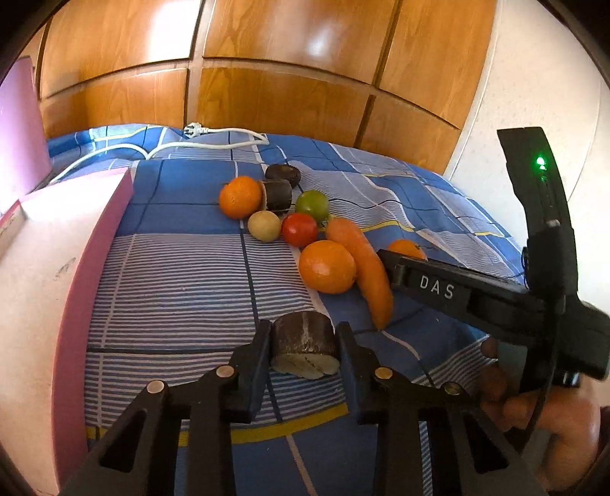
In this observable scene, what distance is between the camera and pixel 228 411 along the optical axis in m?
0.061

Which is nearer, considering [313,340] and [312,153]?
[313,340]

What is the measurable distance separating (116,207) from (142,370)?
0.143m

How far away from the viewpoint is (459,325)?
15.7 centimetres

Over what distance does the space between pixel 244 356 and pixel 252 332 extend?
0.123 ft

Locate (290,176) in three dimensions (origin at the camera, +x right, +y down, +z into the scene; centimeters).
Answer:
(-1.4, -10.3, 25.7)

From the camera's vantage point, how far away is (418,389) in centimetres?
6.6

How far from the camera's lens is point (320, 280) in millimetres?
145

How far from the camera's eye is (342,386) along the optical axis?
109 millimetres

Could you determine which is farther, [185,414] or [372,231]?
[372,231]

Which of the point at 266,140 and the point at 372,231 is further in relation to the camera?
the point at 266,140

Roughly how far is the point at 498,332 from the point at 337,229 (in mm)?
140

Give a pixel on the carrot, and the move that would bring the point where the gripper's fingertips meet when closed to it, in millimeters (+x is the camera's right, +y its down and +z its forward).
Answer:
(362, 267), offset (42, -33, 28)

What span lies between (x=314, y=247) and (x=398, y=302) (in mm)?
77

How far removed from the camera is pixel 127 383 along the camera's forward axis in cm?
8.1

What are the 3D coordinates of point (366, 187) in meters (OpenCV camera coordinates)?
(0.093, -0.113, 0.320)

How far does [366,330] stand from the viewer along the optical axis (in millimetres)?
141

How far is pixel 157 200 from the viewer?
0.194m
